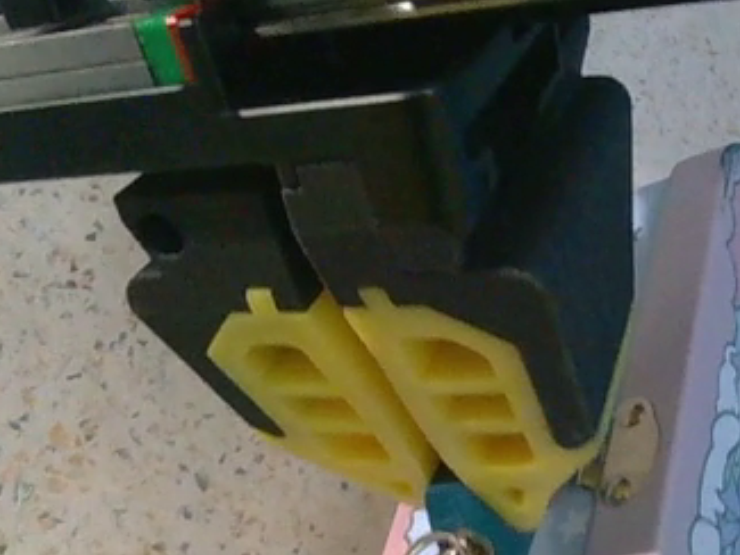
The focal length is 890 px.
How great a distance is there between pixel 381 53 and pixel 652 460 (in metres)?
0.100

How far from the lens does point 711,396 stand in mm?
169

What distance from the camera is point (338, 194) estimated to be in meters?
0.090

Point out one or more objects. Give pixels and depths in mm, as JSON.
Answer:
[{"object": "padlock", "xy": [479, 499], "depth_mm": 138}]

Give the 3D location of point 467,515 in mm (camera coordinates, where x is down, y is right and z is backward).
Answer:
(38, 15, -138)

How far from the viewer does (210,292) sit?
0.111 meters

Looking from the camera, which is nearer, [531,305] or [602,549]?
[531,305]

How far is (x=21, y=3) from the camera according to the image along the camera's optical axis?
0.096m

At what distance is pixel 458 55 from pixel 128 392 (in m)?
0.144

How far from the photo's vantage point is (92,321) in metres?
0.210

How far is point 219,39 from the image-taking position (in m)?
0.088

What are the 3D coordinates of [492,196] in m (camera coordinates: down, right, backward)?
(-0.008, 0.013, -0.095)

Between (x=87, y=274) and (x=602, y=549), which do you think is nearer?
(x=602, y=549)

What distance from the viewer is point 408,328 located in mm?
104

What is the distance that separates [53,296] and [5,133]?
0.112 meters

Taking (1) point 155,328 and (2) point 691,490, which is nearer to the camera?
(1) point 155,328

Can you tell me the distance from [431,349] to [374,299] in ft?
0.049

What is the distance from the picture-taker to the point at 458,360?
112mm
